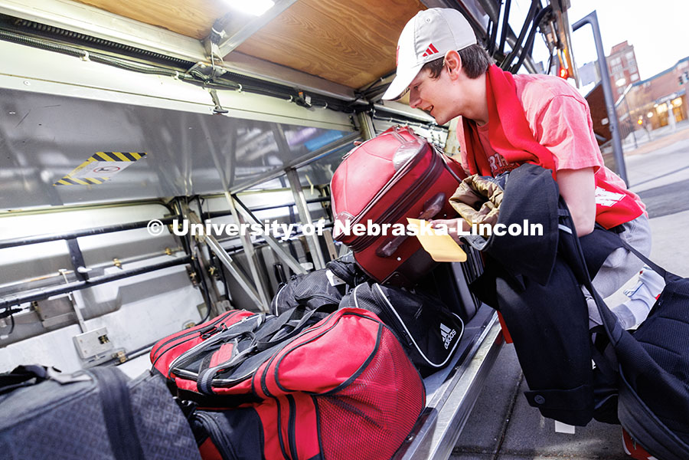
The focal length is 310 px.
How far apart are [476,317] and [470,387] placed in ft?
2.15

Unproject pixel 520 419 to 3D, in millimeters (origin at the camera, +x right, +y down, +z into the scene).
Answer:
(724, 778, 1290)

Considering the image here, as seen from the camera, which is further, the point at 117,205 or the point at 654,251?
the point at 117,205

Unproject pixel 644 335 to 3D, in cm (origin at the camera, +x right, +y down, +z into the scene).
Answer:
(84, 30, 88)

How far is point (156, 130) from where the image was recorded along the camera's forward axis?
1698mm

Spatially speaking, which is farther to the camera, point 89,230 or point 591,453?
point 89,230

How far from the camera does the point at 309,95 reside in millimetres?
2188

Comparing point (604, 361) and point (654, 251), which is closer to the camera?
point (604, 361)

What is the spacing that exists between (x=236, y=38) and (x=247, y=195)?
3.10 m

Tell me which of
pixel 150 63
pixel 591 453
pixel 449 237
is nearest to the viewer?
pixel 449 237

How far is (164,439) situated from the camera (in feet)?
2.05

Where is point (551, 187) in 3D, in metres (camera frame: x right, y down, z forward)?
(0.56, -0.11, 0.85)

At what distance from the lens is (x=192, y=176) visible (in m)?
2.79

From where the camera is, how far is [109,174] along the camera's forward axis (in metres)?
2.18

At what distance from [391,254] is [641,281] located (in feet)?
2.68

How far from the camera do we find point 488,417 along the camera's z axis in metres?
1.37

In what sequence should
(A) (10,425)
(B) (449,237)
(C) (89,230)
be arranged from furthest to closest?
(C) (89,230) → (B) (449,237) → (A) (10,425)

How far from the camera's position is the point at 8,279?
2535 mm

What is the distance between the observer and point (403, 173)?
3.78 feet

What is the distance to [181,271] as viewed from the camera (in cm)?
354

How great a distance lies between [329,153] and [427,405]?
8.29ft

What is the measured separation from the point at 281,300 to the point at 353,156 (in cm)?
84

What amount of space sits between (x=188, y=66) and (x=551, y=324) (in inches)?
73.9
